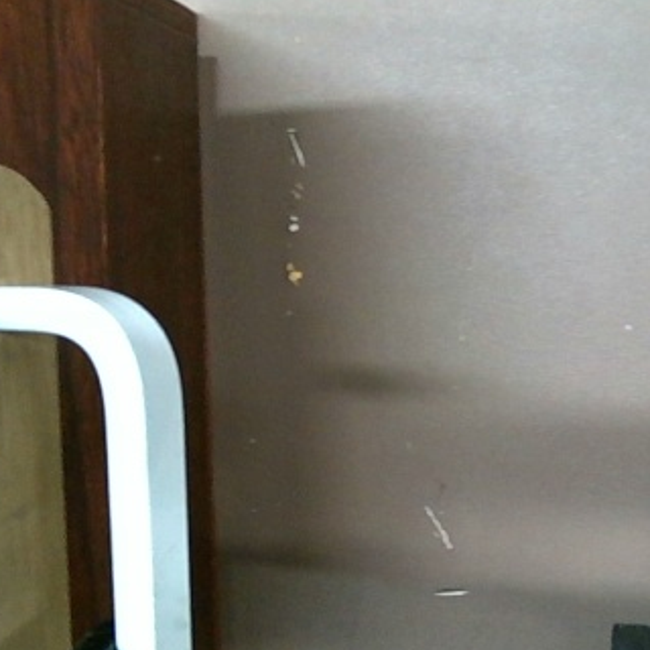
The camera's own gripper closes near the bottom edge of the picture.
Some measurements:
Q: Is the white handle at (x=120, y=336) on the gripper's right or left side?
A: Left.
